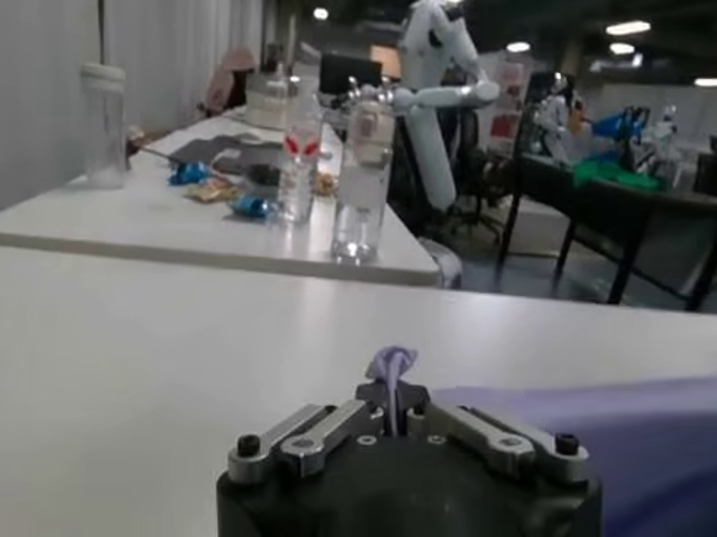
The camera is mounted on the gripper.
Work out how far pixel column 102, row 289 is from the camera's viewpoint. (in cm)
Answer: 48.4
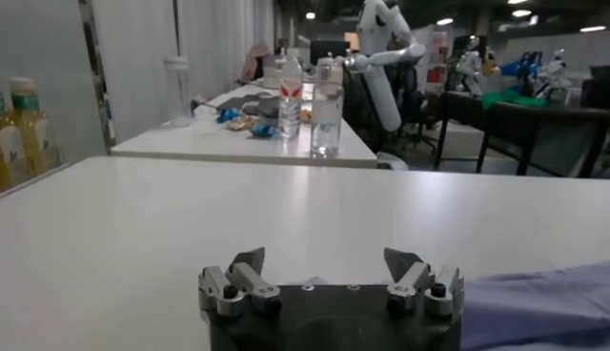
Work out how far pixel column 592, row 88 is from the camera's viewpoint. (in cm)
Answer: 404.5
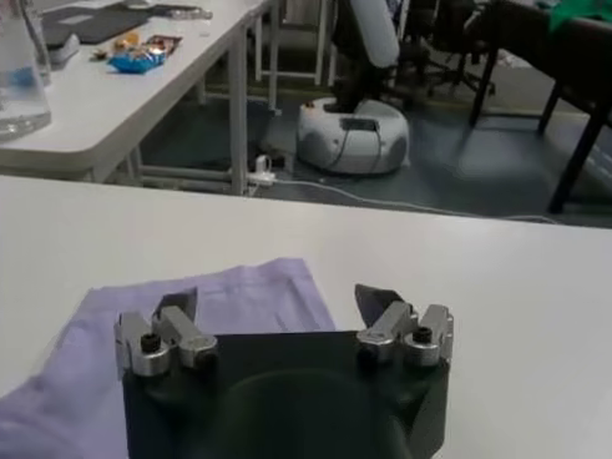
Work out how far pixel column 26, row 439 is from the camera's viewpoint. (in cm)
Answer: 19.3
